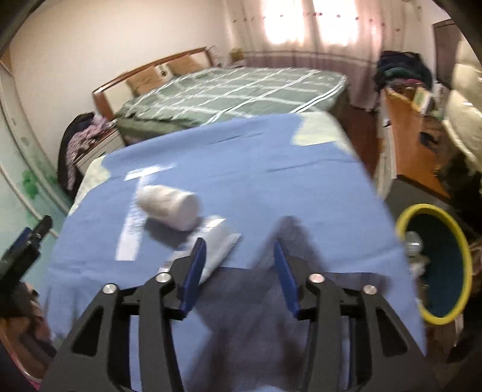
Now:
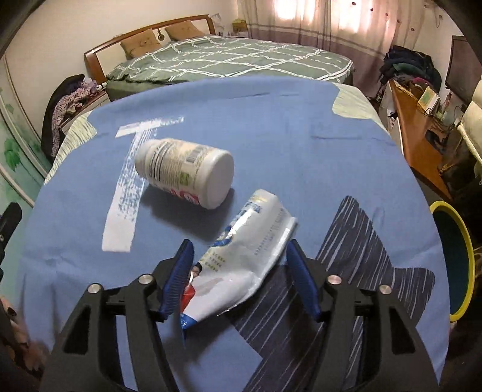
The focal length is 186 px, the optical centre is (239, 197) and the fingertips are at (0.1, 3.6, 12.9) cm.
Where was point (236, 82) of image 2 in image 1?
[216, 128]
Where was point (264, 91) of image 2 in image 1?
[236, 134]
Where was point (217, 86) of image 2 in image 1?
[201, 133]
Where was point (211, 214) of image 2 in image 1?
[187, 235]
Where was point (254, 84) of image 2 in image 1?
[229, 128]
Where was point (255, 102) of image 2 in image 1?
[227, 145]
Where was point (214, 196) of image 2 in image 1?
[185, 223]
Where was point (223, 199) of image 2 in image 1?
[194, 224]
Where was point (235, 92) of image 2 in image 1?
[214, 137]
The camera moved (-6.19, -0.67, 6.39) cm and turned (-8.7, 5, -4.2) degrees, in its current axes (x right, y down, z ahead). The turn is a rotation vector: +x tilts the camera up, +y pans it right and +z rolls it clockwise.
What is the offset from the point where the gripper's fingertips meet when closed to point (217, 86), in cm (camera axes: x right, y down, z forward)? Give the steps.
Same point in image 1: (201, 133)
Lens distortion: large, but it has little effect on this depth
With the camera's turn undone = (201, 133) rotated by (8.7, -5, 4.2) degrees = (187, 94)
Parallax in x = 187 - 217 = -30 px
Pixels from centre = 187 - 239 = -52 px
Depth = (focal length * move right - pixels from centre * move ahead) / parallax = (186 * (-6.19) - (-52) * 6.39) / (-30) = (-1151.34 - (-332.28)) / (-30) = -819.06 / (-30) = 27.3 cm
Right of the camera ~ -3.7 cm
Down from the camera ~ -18.8 cm
From the fingertips = (right, down, depth) - fingertips = (-3.7, -18.8, 27.3) - (0.1, 3.6, 12.9) = (-3.8, -22.4, 14.4) cm
Between the fingers? no
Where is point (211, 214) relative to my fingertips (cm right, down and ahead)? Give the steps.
Same point in image 1: (187, 235)
Lens distortion: small
With the camera's turn undone = (187, 235) rotated by (8.7, -5, 4.2) degrees = (168, 202)
Parallax in x = 168 - 211 = -43 px
Pixels from centre = 168 - 239 = -71 px
Depth = (focal length * move right - pixels from centre * move ahead) / parallax = (186 * (-6.19) - (-71) * 6.39) / (-43) = (-1151.34 - (-453.69)) / (-43) = -697.65 / (-43) = 16.2 cm
Right of the camera = (x - centre x) * depth / focal length = (211 - 239) * 16.2 / 186 = -2.4 cm
Down from the camera = (y - centre y) * depth / focal length = (214 - 197) * 16.2 / 186 = 1.5 cm
From the fingertips = (right, down, depth) - fingertips = (-2.4, 1.5, 16.2) - (0.1, 3.6, 12.9) = (-2.5, -2.1, 3.3) cm
Between the fingers? no
